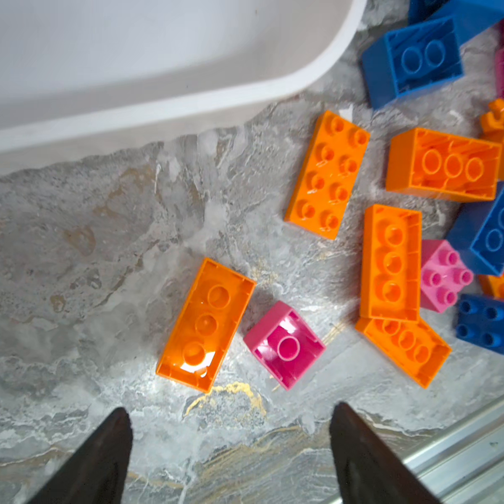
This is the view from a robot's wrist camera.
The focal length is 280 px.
If we want the studded orange brick at x=391, y=247 and the pink brick at x=282, y=342 less likely to touch, which way should the studded orange brick at x=391, y=247 be nudged sideways in the picture, left or right?
right

A person stands across from the camera looking straight at it. To that person, is the pink brick at x=282, y=342 on the right or left side of the studded orange brick at x=391, y=247?
right

